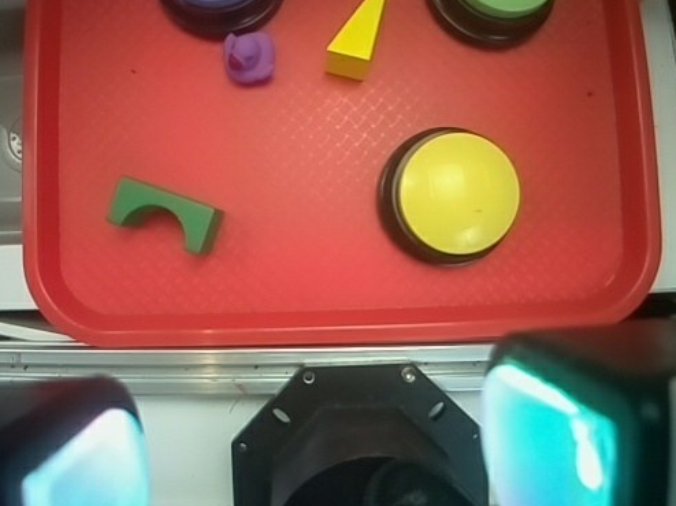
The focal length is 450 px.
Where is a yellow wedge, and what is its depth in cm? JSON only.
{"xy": [360, 29], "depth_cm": 26.2}
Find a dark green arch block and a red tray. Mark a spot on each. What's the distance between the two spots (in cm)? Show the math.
Dark green arch block: pixel (171, 201), depth ≈ 26.1 cm
Red tray: pixel (314, 278), depth ≈ 28.7 cm
Difference across the image ≈ 9.5 cm
Depth difference = 28.7 - 26.1 = 2.6 cm
Straight-line distance = sqrt(difference across the image^2 + depth difference^2) = sqrt(9.5^2 + 2.6^2) = 9.8 cm
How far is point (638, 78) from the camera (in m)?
0.28
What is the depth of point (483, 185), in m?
0.26
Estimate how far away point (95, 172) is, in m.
0.29
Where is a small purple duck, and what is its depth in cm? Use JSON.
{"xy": [251, 58], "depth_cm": 26.9}
